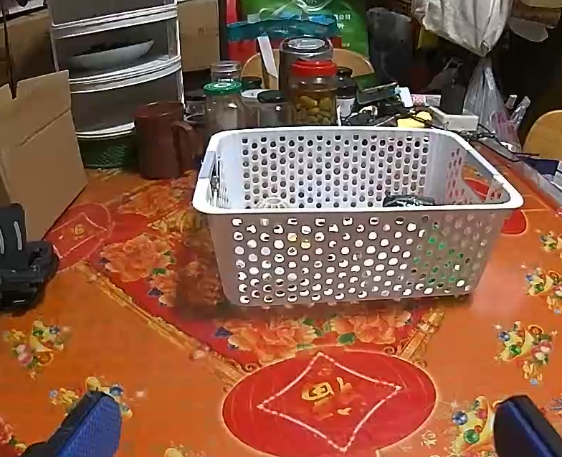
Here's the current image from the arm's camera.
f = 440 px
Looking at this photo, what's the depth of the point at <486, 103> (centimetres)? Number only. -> 105.1
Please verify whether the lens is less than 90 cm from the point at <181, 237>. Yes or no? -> yes
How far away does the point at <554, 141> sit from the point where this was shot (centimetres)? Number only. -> 87.5
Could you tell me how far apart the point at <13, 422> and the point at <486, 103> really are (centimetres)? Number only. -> 118.6
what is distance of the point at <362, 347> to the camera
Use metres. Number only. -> 0.401
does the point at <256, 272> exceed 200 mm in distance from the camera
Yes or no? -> yes
